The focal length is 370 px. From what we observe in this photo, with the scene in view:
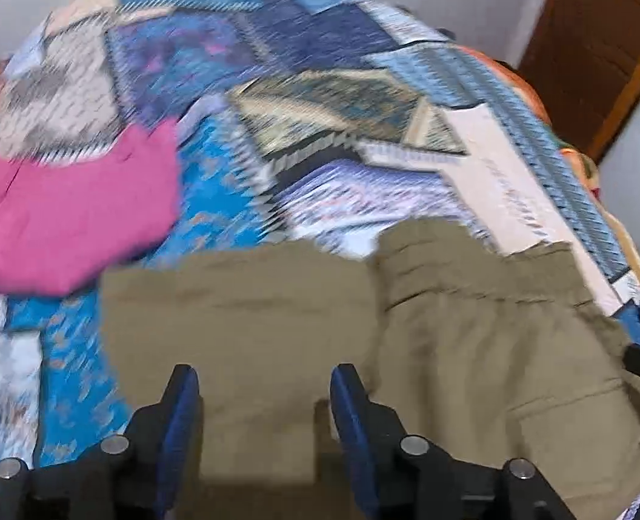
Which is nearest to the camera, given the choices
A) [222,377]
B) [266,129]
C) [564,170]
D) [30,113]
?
[222,377]

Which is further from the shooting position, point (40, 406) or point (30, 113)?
point (30, 113)

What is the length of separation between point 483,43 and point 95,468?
2.506 m

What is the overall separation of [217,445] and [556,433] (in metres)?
0.141

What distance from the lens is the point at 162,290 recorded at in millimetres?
164

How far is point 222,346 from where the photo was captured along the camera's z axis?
0.152 metres

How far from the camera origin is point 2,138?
31.7cm

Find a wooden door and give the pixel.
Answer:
(609, 12)

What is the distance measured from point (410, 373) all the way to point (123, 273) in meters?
0.139

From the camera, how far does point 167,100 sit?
39.4cm

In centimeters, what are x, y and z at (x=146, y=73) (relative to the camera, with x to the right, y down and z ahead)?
(-22.6, -26.1, 42.2)

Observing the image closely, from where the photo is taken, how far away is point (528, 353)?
15.0cm

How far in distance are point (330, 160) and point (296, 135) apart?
4.3 centimetres

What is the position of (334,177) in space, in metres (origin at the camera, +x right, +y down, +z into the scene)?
(0.011, -0.057, 0.252)

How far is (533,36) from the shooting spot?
172.4 cm

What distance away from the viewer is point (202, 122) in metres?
0.308

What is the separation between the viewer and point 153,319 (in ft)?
0.501

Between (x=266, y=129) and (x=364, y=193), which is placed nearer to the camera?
(x=364, y=193)

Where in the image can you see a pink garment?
(63,218)
